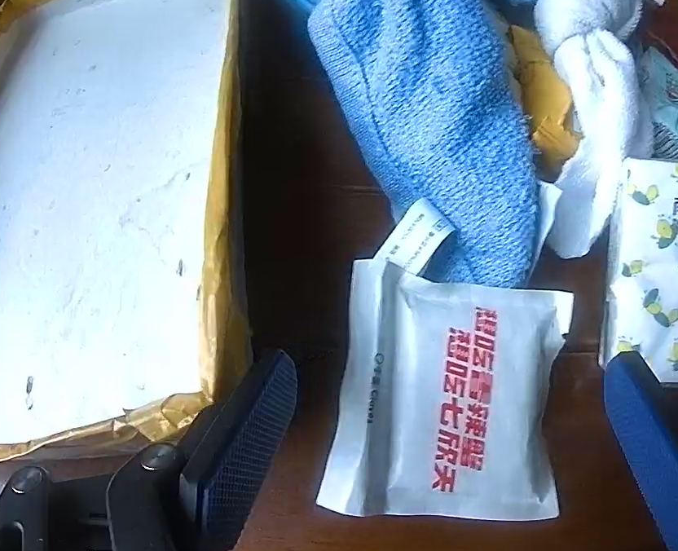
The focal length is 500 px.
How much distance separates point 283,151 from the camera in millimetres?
212

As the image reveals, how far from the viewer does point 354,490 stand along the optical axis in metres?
0.142

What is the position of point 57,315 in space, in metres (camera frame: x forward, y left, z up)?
(0.182, 0.116, -0.019)

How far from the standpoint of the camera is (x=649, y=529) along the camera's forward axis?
5.13 inches

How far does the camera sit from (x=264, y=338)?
0.175m

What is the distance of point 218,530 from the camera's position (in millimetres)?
79

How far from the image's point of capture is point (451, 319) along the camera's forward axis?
0.152 m

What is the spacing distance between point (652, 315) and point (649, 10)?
18.6 cm

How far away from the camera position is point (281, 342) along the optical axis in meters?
0.174

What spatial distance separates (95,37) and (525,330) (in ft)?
0.981

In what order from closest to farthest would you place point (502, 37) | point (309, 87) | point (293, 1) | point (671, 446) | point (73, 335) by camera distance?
point (671, 446) < point (502, 37) < point (73, 335) < point (293, 1) < point (309, 87)

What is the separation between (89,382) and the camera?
6.62 inches

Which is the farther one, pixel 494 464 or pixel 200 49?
pixel 200 49

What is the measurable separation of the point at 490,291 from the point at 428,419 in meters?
0.045

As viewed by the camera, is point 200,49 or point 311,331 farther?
point 200,49

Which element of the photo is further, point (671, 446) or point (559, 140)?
point (559, 140)

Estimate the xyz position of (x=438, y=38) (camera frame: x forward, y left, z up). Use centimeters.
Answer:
(14.9, -3.1, 7.8)

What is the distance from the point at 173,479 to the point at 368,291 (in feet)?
0.302

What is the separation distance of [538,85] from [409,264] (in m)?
0.086

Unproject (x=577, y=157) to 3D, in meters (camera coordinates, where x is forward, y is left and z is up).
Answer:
(0.153, -0.080, 0.040)

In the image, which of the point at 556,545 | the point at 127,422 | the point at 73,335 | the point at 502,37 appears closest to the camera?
the point at 127,422

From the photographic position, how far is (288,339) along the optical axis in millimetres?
174

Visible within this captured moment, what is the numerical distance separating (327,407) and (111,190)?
135 millimetres
